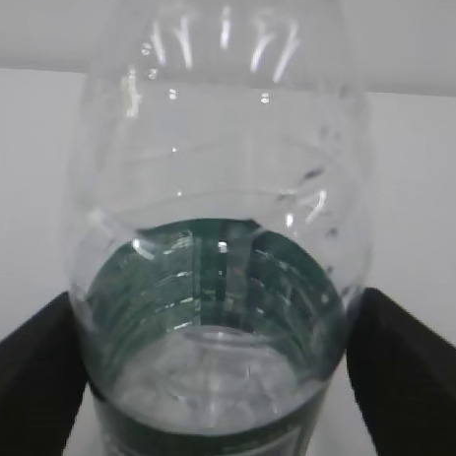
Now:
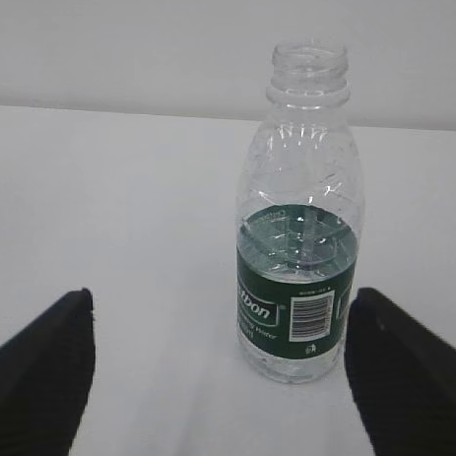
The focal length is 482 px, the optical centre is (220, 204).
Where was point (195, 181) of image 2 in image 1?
[65, 162]
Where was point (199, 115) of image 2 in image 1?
[81, 69]
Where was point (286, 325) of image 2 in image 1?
out of view
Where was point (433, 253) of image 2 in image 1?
[412, 265]
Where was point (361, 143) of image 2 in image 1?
[297, 106]
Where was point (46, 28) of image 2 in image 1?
out of view
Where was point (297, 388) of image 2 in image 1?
out of view
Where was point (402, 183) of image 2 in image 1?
[354, 160]
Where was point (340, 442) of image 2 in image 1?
out of view
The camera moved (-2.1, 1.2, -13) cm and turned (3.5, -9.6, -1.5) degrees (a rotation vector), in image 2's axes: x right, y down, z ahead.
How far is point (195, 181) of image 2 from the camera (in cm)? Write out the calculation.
In image 1: (65, 162)
Lens distortion: small
With the camera's turn undone = (65, 162) rotated by (-3.5, 9.6, 1.5) degrees = (151, 190)
Shift in x = 151 - 195 = -44 px
Pixels from centre = 151 - 220 = -69 px
Depth = (focal length · move right - pixels from centre · move ahead) / shift = (482 · (-2.1) - (-69) · (-13)) / (-44) = (-1012.2 - 897) / (-44) = -1909.2 / (-44) = 43.4 cm
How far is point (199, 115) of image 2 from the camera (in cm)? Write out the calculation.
In image 1: (81, 69)
Lens distortion: small
With the camera's turn undone = (81, 69) rotated by (-3.5, 9.6, 1.5) degrees = (170, 102)
Shift in x = 170 - 199 = -29 px
Pixels from centre = 170 - 220 = -50 px
Depth = (focal length · move right - pixels from centre · move ahead) / shift = (482 · (-2.1) - (-50) · (-13)) / (-29) = (-1012.2 - 650) / (-29) = -1662.2 / (-29) = 57.3 cm
